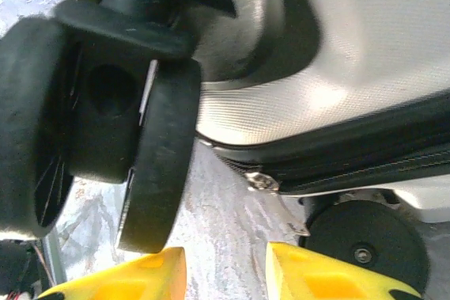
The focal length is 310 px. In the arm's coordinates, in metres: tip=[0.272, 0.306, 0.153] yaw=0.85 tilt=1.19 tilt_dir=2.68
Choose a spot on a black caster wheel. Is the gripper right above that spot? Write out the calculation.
Black caster wheel: at (364, 234)
Where the gripper would land: (225, 259)
Offset right in the picture ≈ 0.028 m
Offset up in the picture ≈ 0.030 m
Picture right, in the arm's axes = (cos(yaw), sin(yaw)) = (cos(0.85), sin(0.85)) = (0.660, 0.751)
Picture up, in the arm's axes = (-sin(yaw), cos(yaw)) = (-0.751, 0.660)
Move = offset right · picture right + offset up · picture up = 0.028 · (0.660, 0.751) + 0.030 · (-0.751, 0.660) = (-0.004, 0.041) m
New position = tip + move = (0.272, 0.306) + (-0.004, 0.041) = (0.268, 0.347) m
Length of the move = √((-0.004)² + 0.041²) = 0.041 m
Lined up (within 0.02 m)? 0.041 ≥ 0.02, so no
